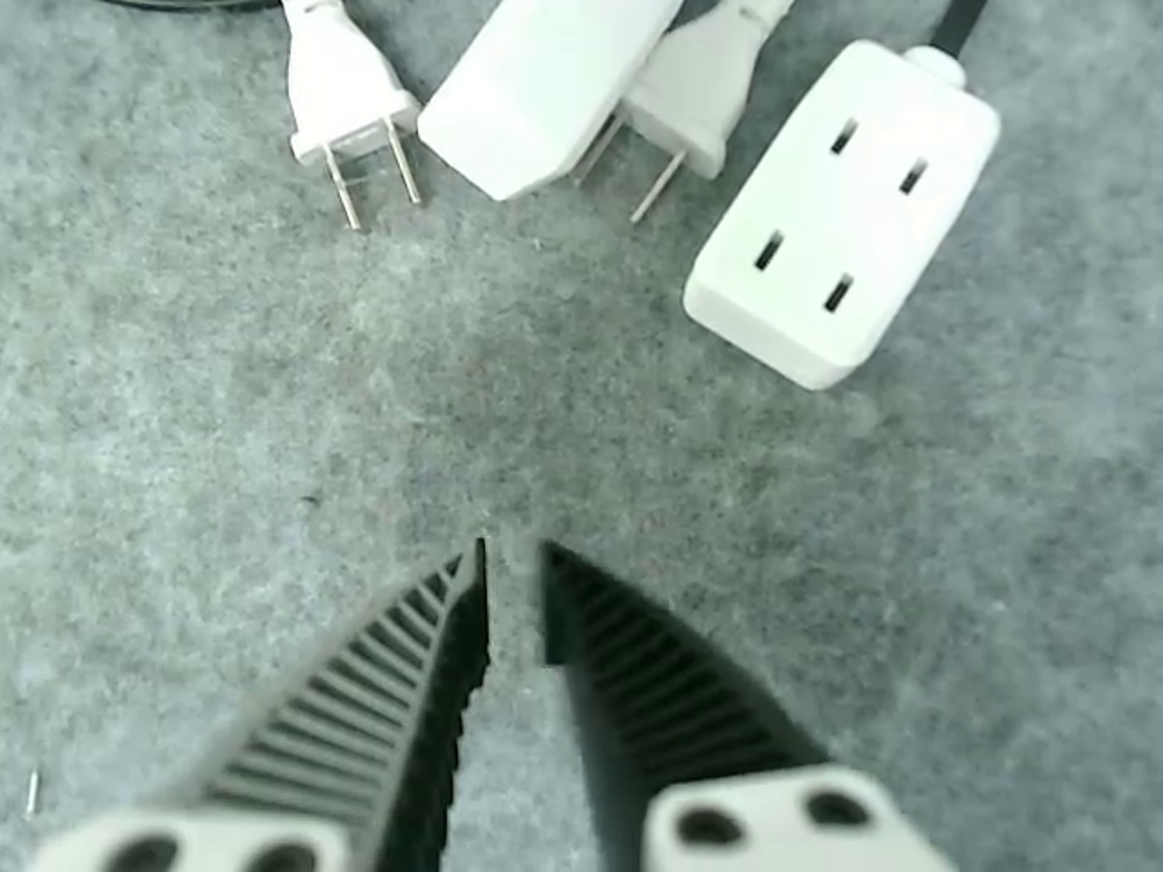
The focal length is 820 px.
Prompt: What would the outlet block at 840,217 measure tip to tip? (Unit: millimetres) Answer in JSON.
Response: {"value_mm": 52}

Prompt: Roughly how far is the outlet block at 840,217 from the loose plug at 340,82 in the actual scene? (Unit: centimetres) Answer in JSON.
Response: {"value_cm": 7.1}

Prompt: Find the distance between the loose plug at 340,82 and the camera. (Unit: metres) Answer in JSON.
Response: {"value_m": 0.118}

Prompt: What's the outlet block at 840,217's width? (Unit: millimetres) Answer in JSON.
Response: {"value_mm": 24}

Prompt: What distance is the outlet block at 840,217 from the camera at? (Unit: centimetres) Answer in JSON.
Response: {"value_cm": 10.2}

